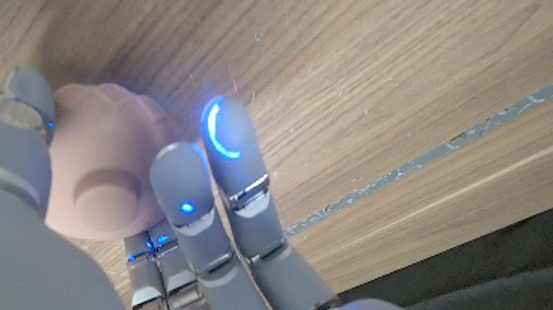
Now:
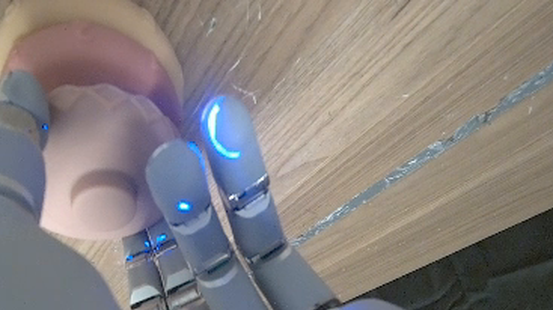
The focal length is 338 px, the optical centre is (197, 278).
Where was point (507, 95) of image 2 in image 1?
[286, 229]
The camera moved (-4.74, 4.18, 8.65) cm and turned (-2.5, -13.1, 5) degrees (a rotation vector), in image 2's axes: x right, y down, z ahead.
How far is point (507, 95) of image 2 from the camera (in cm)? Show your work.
In image 1: (286, 229)
Lens distortion: small, but non-square pixels can throw off triangulation
Depth by eye ~ 22.9 cm
